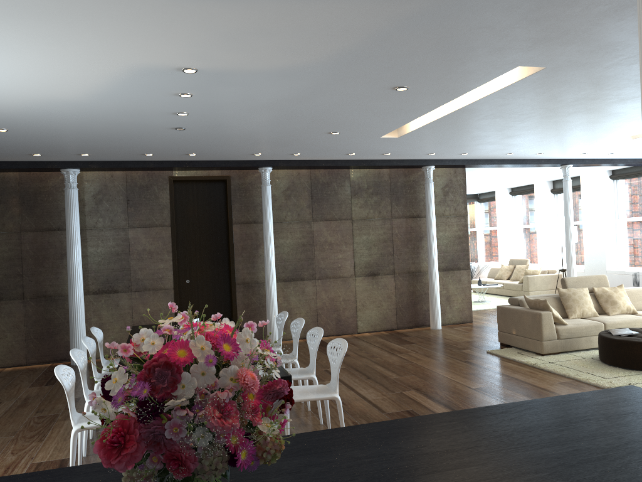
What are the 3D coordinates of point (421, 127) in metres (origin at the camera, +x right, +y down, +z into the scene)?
(1.24, -1.40, 6.86)

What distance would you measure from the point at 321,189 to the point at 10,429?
5898 millimetres

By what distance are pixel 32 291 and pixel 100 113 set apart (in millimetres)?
4129

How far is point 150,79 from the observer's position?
443 centimetres

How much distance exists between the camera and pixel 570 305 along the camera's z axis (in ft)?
25.8

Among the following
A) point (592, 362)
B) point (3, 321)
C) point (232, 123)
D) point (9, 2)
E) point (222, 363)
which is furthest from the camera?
point (3, 321)

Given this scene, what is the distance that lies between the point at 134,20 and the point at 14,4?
62 centimetres

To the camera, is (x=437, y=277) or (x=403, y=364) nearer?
(x=403, y=364)

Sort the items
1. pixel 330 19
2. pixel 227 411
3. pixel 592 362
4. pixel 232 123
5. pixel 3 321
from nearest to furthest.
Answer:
pixel 227 411
pixel 330 19
pixel 232 123
pixel 592 362
pixel 3 321

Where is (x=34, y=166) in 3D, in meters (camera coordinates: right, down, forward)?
(-4.12, -1.07, 7.98)

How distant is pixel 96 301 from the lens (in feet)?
28.2

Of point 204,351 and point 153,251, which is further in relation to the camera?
point 153,251

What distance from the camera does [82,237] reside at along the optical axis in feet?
28.1

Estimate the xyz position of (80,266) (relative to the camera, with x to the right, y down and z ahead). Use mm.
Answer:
(-3581, 378, 8282)

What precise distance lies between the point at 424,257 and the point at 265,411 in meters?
8.85

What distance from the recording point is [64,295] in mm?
8464

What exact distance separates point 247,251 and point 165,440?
794cm

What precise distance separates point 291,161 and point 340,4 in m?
5.87

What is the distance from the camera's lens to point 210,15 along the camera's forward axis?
10.7 feet

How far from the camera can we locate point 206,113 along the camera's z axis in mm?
5661

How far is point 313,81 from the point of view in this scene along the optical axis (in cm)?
470

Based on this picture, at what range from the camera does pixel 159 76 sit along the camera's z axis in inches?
172

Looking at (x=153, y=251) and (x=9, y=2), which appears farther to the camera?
(x=153, y=251)
